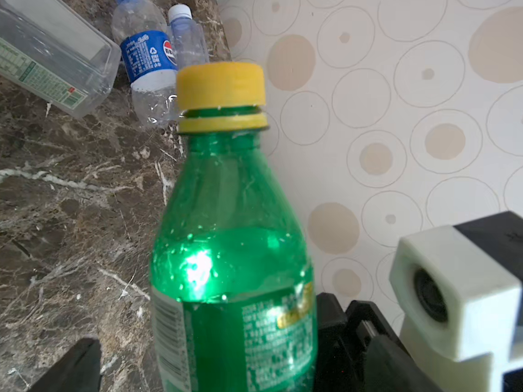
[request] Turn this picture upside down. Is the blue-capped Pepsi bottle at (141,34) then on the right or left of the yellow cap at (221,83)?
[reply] right
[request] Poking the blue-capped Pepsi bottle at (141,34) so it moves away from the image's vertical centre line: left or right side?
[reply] right
